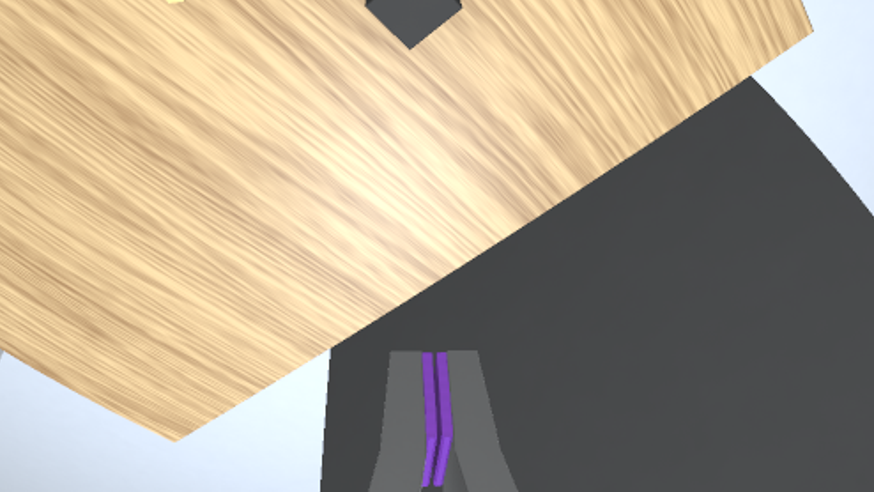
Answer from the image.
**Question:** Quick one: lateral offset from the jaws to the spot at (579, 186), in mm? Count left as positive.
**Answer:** -129

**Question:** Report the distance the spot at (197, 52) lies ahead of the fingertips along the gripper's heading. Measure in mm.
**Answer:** 265

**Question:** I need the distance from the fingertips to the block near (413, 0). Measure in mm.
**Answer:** 241

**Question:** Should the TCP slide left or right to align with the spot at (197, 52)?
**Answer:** left

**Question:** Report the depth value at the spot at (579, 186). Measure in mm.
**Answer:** 414

